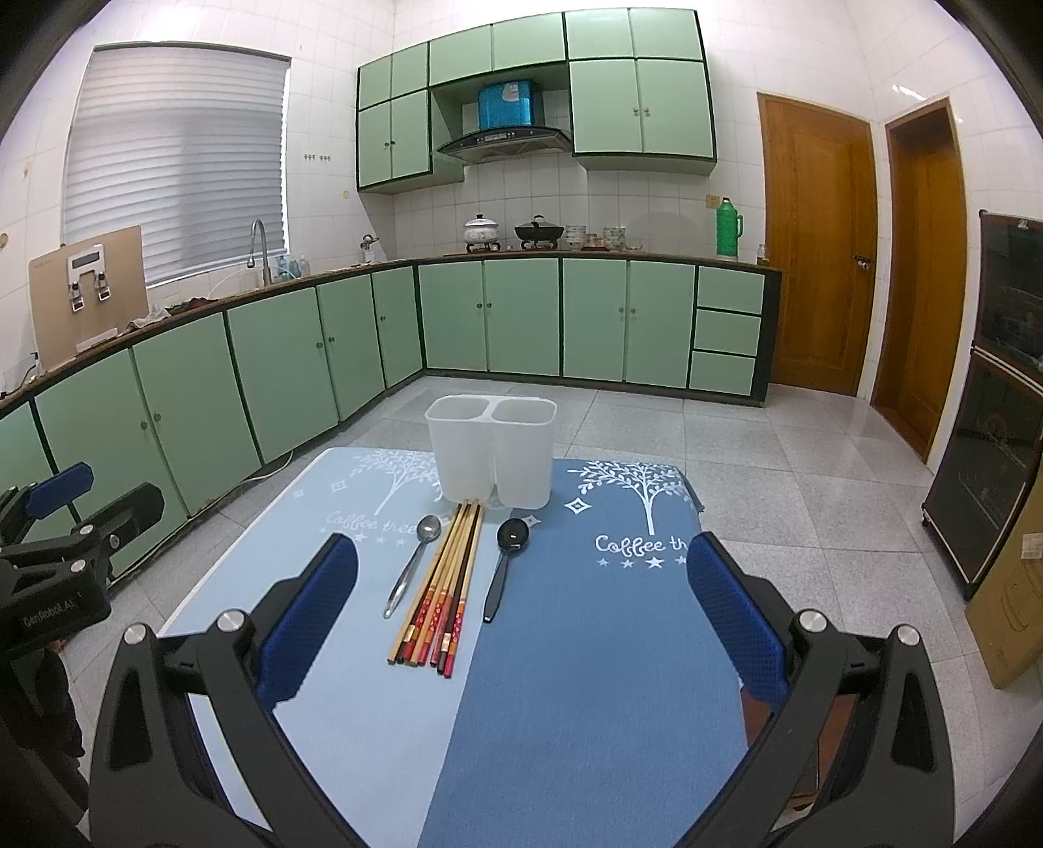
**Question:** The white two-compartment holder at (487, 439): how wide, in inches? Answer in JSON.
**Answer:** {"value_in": 5.5}

